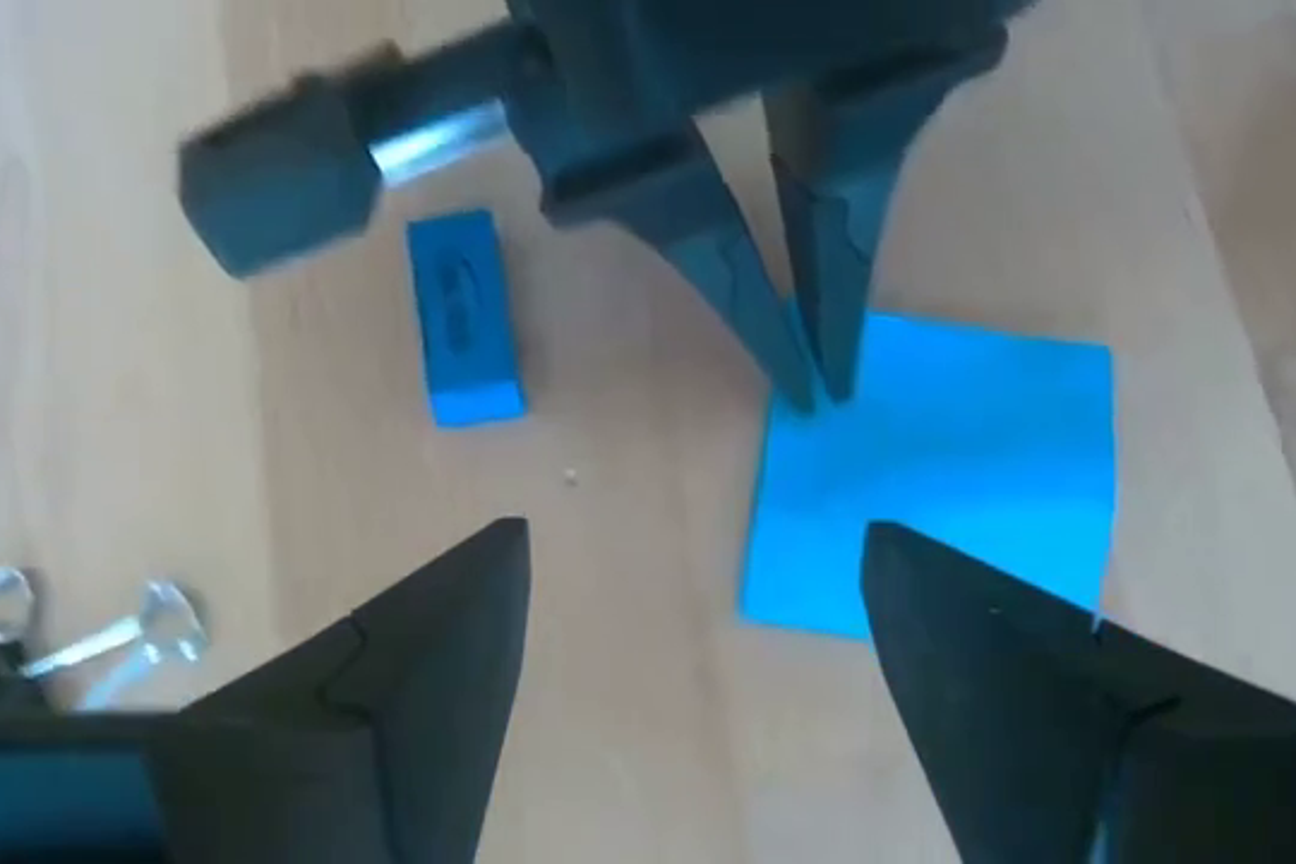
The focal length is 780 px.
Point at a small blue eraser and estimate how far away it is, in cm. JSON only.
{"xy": [462, 313], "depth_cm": 17.7}
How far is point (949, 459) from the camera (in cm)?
17.1
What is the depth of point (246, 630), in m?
0.172
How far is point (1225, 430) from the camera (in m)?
0.180
